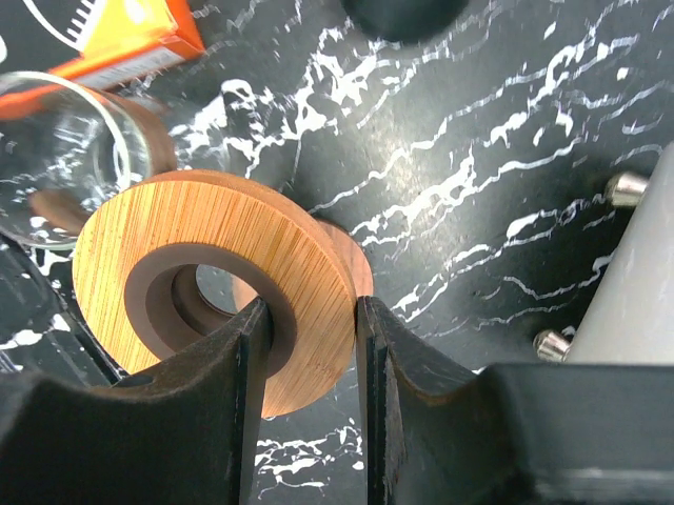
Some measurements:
Which sits in front relative to the camera, pixel x=283, y=479 or pixel x=391, y=73?
Answer: pixel x=391, y=73
distance from pixel x=268, y=197 to pixel x=283, y=479? Answer in centimeters.
Answer: 32.0 centimeters
Tell me the distance from the viewpoint to pixel x=277, y=21. Answer in centimeters.
Answer: 27.8 centimeters
Give me the direct distance from pixel x=402, y=128 to pixel x=255, y=79. Answer in centimeters.
Answer: 10.9 centimeters
Tell me how far into the scene pixel x=478, y=214 sits, measured from the camera. Answer in centimeters.
Answer: 30.7 centimeters
At what distance from the camera does pixel x=268, y=197 appear? Answer in centimeters.
Answer: 12.6 centimeters
What is the depth value of pixel x=255, y=79? Answer in centimeters.
Answer: 28.7 centimeters
